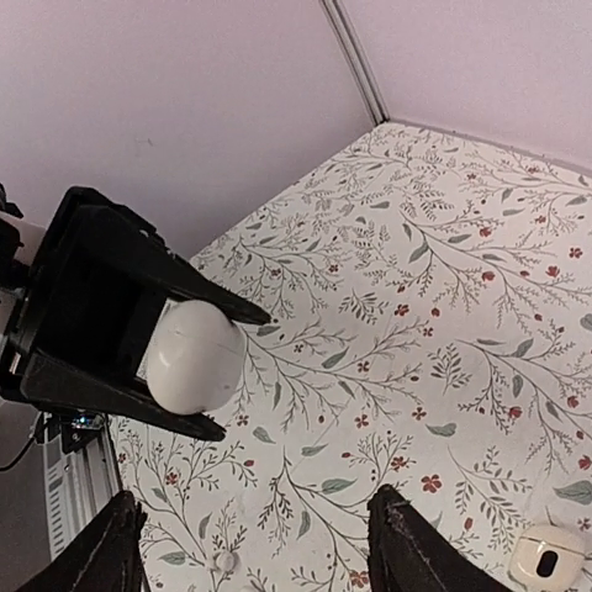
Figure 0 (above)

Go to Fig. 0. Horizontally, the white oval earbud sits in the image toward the left.
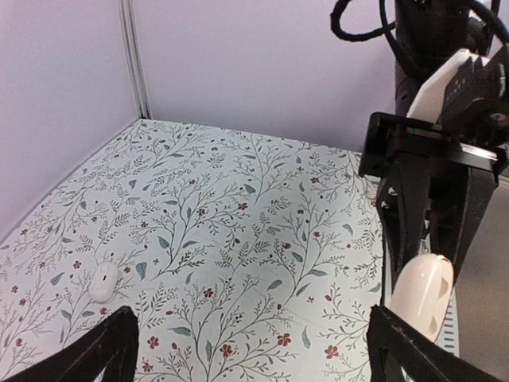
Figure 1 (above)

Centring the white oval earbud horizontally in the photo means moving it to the left.
